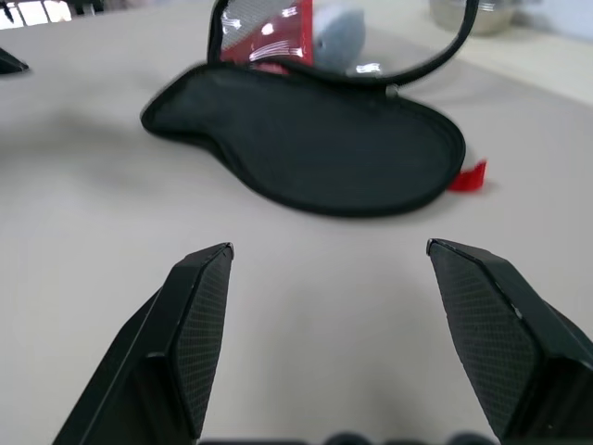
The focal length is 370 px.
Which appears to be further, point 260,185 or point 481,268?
point 260,185

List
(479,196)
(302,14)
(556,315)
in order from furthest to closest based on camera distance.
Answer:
(302,14) > (479,196) > (556,315)

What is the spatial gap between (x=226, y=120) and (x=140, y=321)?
0.26m

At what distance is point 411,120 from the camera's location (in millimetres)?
310

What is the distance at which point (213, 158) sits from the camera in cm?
28.3

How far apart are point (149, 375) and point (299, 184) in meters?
0.20

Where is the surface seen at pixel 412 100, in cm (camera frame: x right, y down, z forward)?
(10.9, -10.9, 32.7)

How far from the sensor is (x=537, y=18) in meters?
0.53

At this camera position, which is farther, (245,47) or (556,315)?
(245,47)

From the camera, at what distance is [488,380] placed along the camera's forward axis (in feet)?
0.24

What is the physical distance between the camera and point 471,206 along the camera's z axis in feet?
0.78

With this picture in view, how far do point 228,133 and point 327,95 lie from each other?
0.361 feet

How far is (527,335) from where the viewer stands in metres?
0.06

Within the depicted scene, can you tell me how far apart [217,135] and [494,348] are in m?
0.26

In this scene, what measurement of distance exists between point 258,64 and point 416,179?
20.4 cm

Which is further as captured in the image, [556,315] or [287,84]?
[287,84]

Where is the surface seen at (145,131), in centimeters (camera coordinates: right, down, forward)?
(-12.5, -7.8, 31.1)

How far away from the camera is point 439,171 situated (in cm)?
25.7

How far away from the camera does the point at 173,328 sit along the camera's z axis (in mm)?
63

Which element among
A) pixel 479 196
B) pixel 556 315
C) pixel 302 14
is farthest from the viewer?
pixel 302 14

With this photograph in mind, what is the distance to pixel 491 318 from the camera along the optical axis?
0.07 meters

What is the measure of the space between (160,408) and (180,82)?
343 mm

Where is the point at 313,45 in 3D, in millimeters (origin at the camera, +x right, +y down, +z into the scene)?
(20, -162, 335)
